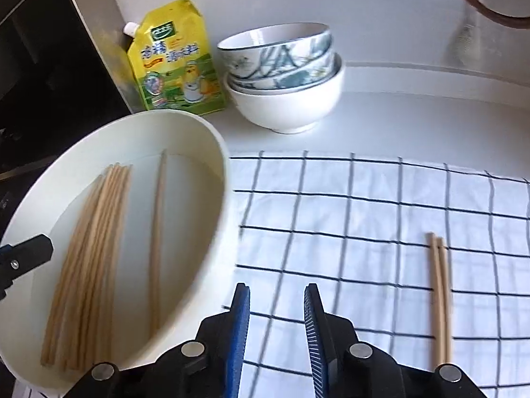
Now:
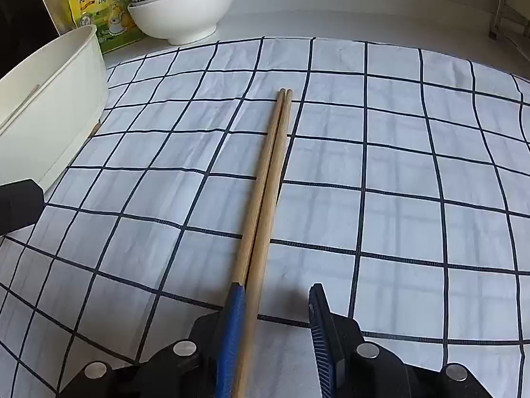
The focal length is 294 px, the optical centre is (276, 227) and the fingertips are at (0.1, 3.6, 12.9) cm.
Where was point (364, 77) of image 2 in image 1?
[489, 217]
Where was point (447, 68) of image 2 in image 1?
out of view
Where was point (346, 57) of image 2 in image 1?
[476, 195]
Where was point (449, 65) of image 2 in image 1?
out of view
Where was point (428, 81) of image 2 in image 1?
out of view
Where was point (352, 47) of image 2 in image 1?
[480, 184]
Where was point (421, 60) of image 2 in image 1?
out of view
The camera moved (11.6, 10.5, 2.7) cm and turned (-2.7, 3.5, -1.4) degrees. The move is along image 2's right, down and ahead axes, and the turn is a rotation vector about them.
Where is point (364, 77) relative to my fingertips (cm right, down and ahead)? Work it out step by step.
Same point in image 1: (489, 217)
Lens distortion: too large to triangulate
Depth by eye: about 20.8 cm
Right of the camera: about 7.1 cm
Down from the camera: about -12.1 cm
Offset = (right, down, depth) - fingertips = (7.1, -12.1, 20.8) - (0.1, 3.6, 12.9) = (7.0, -15.7, 7.9) cm
Between the fingers? no
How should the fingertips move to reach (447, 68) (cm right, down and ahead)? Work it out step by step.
Same point in image 1: out of view, so can't triangulate
Depth by eye: about 18.7 cm
Right of the camera: about 14.2 cm
Down from the camera: about -13.1 cm
Offset = (right, down, depth) - fingertips = (14.2, -13.1, 18.7) - (0.1, 3.6, 12.9) = (14.1, -16.7, 5.8) cm
Between the fingers? no
